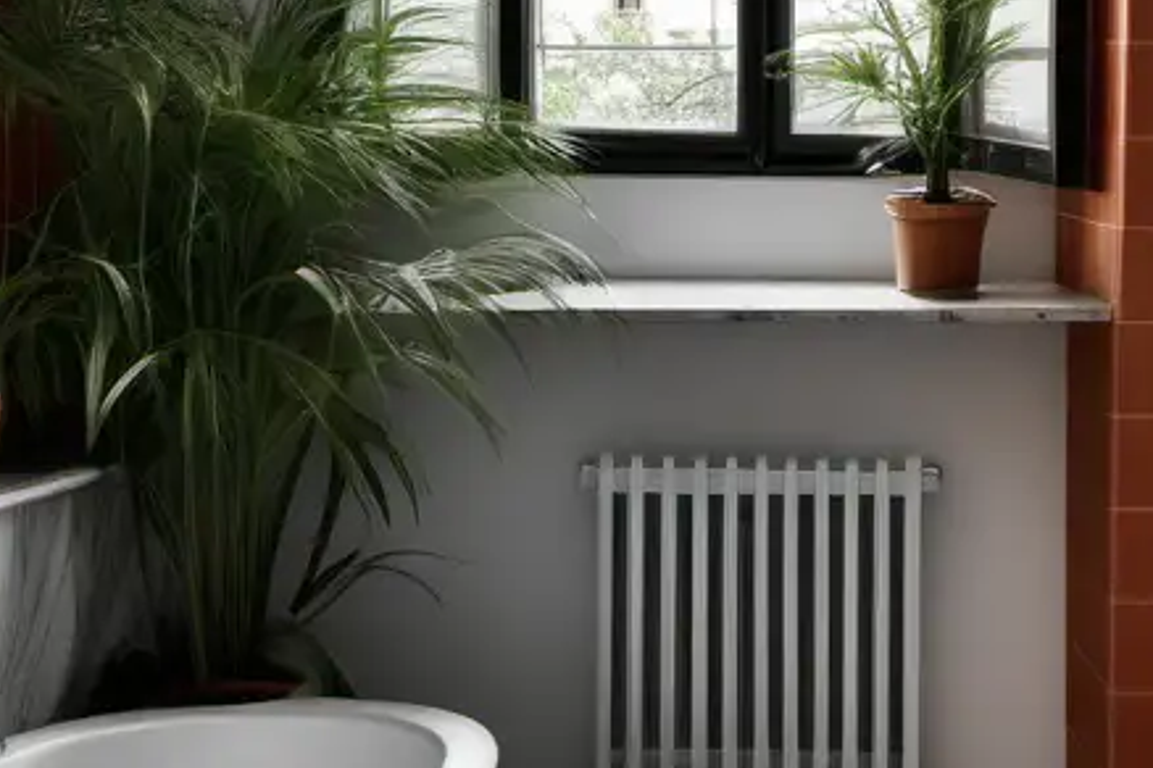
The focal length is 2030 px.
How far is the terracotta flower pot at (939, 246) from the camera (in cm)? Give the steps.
Endpoints: (956, 189), (956, 301)
Physical size ≈ 16.1 cm
Size in the image = 301 − 189 = 112 px
Depth = focal length × physical size ÷ size in the image = 2030 × 16.1 ÷ 112 = 291.8 cm
